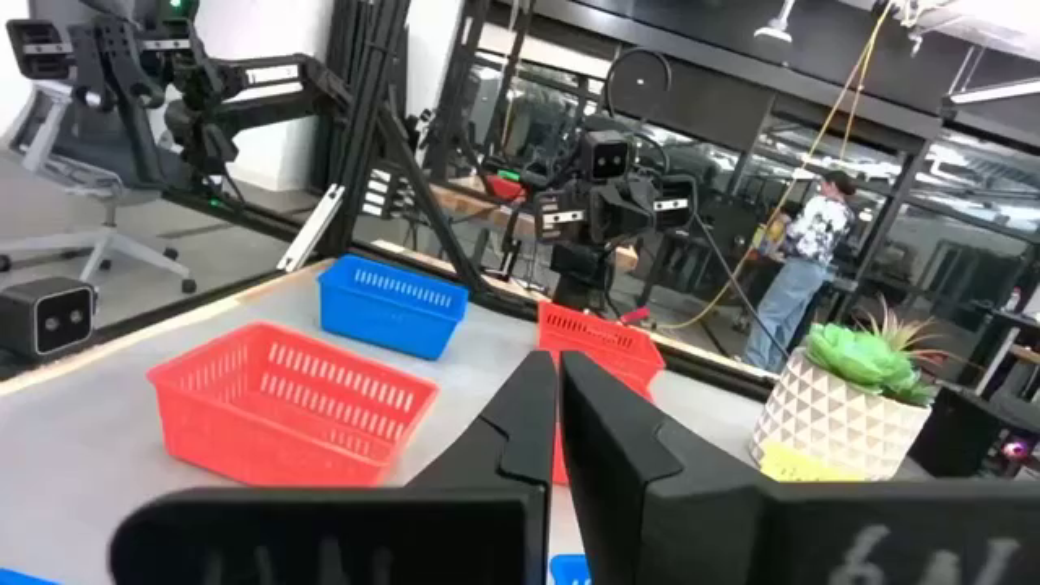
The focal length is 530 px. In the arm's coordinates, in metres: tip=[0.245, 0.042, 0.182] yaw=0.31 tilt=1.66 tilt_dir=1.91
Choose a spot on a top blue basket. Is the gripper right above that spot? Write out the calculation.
Top blue basket: pixel (392, 307)
Where the gripper would land: below the picture
Offset right in the picture ≈ -0.093 m
Offset up in the picture ≈ 0.399 m
Picture right, in the arm's axes = (cos(yaw), sin(yaw)) = (cos(0.31), sin(0.31)) = (0.952, 0.305)
Picture up, in the arm's axes = (-sin(yaw), cos(yaw)) = (-0.305, 0.952)
Move = offset right · picture right + offset up · picture up = -0.093 · (0.952, 0.305) + 0.399 · (-0.305, 0.952) = (-0.210, 0.351) m
Goal = tip + move = (0.245, 0.042) + (-0.210, 0.351) = (0.035, 0.393) m
Length of the move = √((-0.210)² + 0.351²) = 0.409 m
Lined up (within 0.02 m)? 0.409 ≥ 0.02, so no
